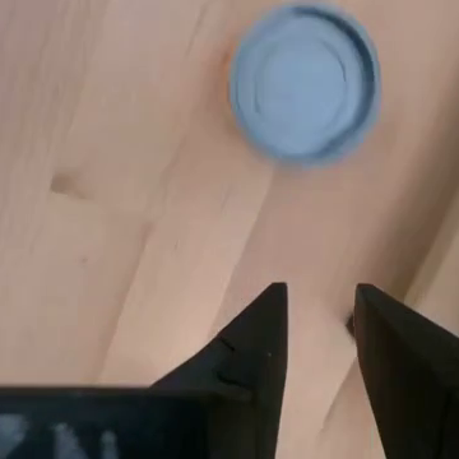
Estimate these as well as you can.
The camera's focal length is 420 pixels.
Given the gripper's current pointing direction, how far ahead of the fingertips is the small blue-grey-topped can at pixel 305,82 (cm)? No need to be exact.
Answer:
8 cm
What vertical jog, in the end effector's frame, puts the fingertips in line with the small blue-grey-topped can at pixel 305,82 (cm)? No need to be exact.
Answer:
5 cm up
